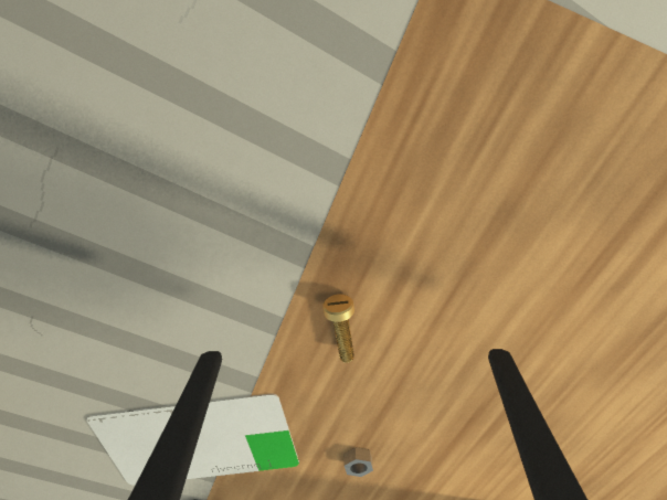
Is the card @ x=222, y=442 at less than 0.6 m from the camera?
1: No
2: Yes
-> 2: Yes
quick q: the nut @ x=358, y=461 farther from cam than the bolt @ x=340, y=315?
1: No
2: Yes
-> 2: Yes
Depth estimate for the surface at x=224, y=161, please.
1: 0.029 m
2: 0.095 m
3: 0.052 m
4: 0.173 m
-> 4: 0.173 m
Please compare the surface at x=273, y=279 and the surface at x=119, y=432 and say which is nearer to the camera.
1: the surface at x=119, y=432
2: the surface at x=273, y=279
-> 2: the surface at x=273, y=279
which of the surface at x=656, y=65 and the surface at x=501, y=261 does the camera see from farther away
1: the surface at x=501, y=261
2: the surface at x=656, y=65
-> 1: the surface at x=501, y=261
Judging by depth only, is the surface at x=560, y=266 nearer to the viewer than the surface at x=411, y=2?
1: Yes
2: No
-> 2: No
